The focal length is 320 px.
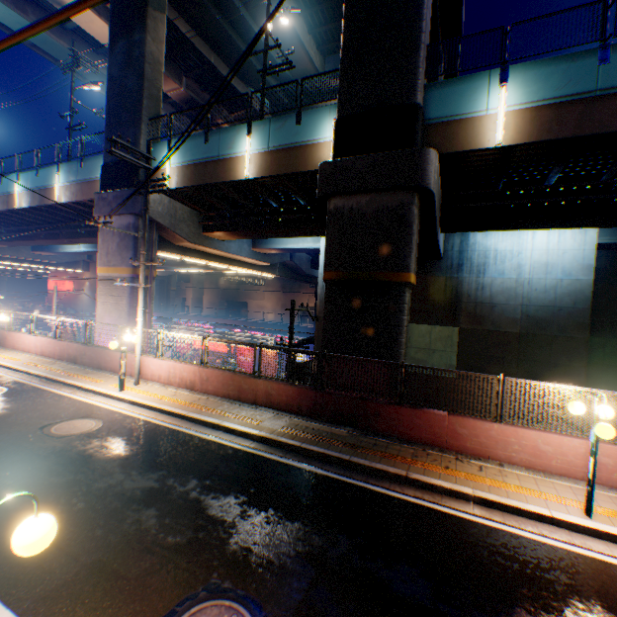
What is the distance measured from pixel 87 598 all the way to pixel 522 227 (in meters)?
17.8

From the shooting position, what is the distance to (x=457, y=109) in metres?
10.9

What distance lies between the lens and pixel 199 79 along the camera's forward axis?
100ft

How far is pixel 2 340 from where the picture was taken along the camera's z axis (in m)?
19.0

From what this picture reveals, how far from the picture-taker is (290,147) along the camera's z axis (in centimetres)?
1361

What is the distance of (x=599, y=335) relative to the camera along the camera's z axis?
1778 centimetres

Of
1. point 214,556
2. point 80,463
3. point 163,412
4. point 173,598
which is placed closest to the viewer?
point 173,598

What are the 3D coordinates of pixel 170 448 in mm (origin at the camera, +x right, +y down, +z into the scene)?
(-3632, 3687, 8292)

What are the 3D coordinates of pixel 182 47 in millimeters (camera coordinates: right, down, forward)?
(-10662, -22013, 26864)

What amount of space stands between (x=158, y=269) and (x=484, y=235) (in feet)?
162

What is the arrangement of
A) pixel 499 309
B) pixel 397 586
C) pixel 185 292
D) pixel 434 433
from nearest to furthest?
pixel 397 586, pixel 434 433, pixel 499 309, pixel 185 292

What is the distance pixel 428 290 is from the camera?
1949 centimetres

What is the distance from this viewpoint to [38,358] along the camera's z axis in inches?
656

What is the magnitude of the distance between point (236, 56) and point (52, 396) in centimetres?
2746

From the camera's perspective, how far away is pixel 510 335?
58.0ft

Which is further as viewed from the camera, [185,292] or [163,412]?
[185,292]

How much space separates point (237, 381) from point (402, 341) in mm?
6164

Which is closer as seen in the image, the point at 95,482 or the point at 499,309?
the point at 95,482

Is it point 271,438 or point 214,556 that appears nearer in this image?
point 214,556

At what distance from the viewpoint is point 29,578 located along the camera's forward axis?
433cm

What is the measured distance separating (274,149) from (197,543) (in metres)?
13.9

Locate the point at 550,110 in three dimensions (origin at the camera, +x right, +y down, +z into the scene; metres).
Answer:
(7.45, -6.10, 9.82)

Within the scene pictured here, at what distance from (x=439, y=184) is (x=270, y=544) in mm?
13170
